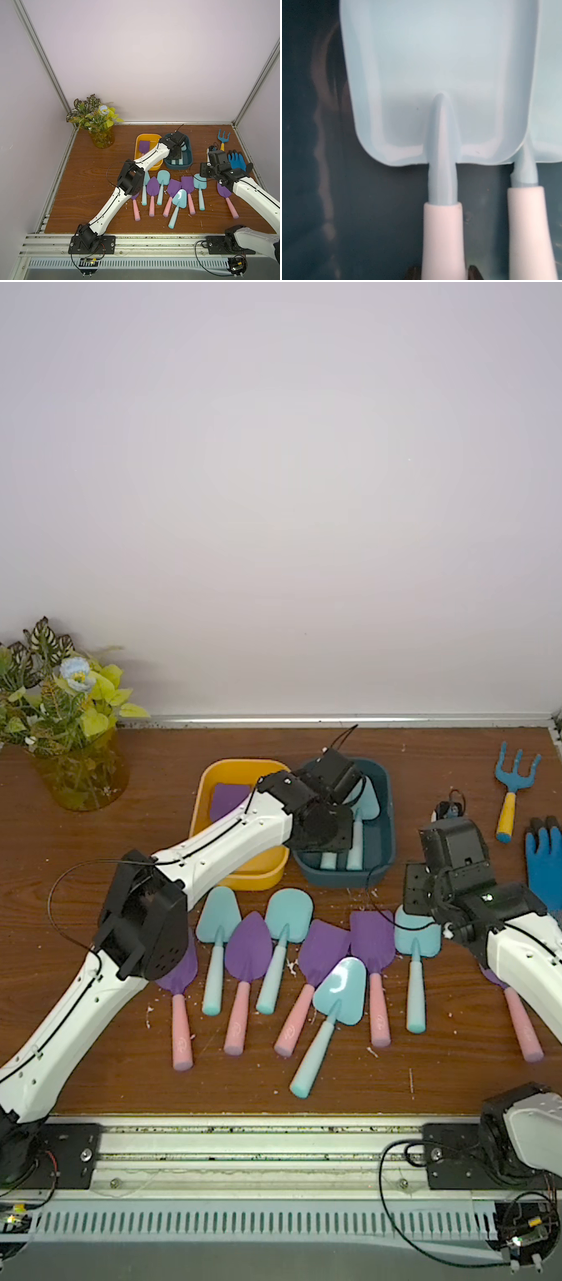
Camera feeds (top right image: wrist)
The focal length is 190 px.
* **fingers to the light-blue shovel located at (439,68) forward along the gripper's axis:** 1.1 inches
